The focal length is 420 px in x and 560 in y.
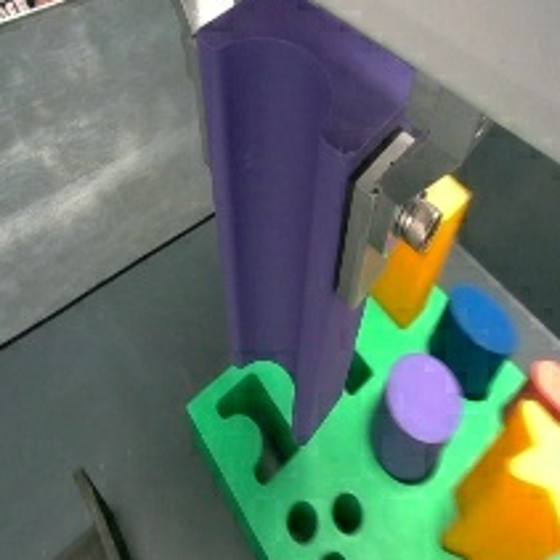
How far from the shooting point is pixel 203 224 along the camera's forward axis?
1.577 feet

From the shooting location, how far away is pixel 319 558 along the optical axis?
0.268 metres

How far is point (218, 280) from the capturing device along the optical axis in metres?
0.438

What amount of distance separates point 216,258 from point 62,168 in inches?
6.65

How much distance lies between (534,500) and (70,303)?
40.5 centimetres

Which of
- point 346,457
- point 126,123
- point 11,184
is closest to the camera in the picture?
point 346,457

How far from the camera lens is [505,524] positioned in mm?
221

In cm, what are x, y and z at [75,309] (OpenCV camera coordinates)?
(-20.8, 2.2, 41.3)

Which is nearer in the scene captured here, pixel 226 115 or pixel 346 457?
pixel 226 115

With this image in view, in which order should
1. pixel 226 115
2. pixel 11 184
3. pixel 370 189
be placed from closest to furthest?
pixel 370 189
pixel 226 115
pixel 11 184

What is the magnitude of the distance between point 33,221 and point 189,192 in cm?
15.9

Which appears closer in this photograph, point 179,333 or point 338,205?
point 338,205

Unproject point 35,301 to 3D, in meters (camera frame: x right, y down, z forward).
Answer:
(-0.238, 0.015, 0.394)

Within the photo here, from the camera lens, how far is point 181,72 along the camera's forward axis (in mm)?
465

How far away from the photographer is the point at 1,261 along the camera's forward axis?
15.05 inches

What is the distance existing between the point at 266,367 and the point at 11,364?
0.808 ft

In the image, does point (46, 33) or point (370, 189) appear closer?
point (370, 189)

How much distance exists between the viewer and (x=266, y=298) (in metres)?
0.216

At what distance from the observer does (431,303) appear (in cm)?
37.4

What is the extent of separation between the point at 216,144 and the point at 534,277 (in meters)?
0.394

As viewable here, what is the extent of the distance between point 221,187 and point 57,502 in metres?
0.273

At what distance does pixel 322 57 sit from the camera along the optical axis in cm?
12.8

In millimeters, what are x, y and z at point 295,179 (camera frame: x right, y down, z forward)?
(6, -30, 164)
